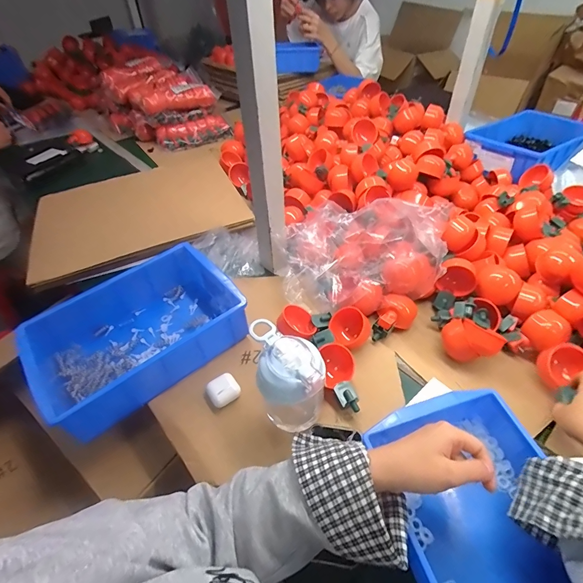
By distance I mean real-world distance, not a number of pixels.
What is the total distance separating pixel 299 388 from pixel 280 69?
4.190ft

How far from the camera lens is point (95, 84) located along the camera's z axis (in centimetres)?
180.2

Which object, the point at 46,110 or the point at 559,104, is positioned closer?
the point at 46,110

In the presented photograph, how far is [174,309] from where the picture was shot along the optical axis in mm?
632

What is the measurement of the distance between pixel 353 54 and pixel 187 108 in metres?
0.849

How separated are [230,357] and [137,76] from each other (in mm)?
1232

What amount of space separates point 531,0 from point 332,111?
5.588 ft

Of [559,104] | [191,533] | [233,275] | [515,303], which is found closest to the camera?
[191,533]

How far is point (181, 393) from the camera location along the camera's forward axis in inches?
20.83

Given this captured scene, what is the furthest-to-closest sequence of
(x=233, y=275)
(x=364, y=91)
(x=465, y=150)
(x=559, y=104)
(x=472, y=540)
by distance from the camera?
1. (x=559, y=104)
2. (x=364, y=91)
3. (x=465, y=150)
4. (x=233, y=275)
5. (x=472, y=540)

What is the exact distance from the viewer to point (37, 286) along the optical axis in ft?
2.234

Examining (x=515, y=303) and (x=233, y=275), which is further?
(x=233, y=275)

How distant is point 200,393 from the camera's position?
52.5 cm

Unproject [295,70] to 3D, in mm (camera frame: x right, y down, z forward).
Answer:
(16, -838, 1320)

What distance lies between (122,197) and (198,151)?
30.9cm

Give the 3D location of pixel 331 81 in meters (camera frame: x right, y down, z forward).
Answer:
(0.158, -0.830, 1.379)

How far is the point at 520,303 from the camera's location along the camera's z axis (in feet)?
1.824

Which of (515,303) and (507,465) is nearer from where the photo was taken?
(507,465)

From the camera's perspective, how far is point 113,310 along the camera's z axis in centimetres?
61.4

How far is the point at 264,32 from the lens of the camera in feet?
1.417

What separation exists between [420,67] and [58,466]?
267.6 cm

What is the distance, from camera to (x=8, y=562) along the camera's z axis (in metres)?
0.218

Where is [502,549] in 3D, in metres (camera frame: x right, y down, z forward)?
(0.232, 0.285, 0.384)
